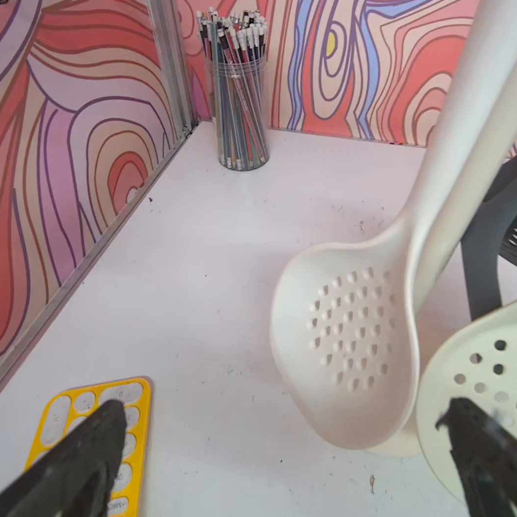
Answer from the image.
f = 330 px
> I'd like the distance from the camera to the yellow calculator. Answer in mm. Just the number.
278
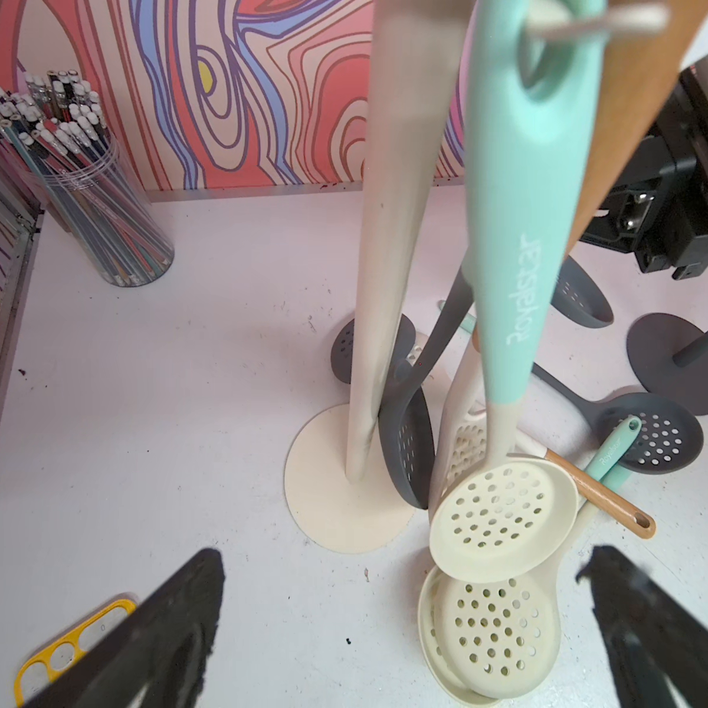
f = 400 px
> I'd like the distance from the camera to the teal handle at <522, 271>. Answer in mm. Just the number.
77
